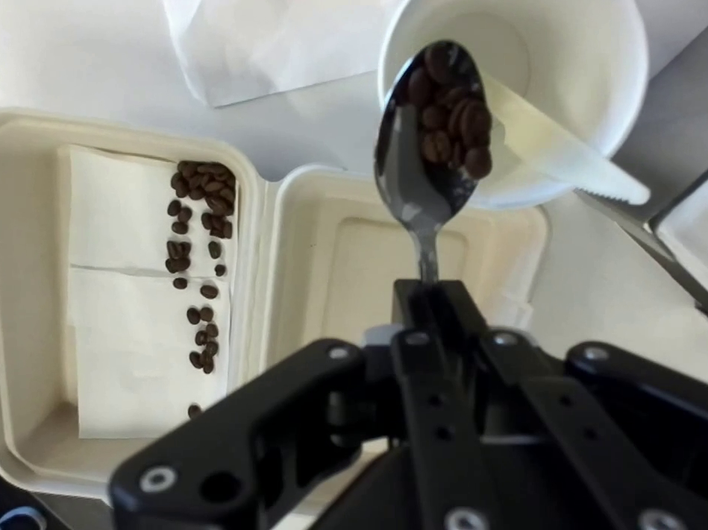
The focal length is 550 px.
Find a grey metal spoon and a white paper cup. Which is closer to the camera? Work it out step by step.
Grey metal spoon: pixel (425, 188), depth: about 16.3 cm
White paper cup: pixel (558, 44), depth: about 23.6 cm
Depths: 16.3 < 23.6
Answer: grey metal spoon
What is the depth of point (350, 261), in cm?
32.9
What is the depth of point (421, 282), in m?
0.166
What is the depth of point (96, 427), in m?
0.388
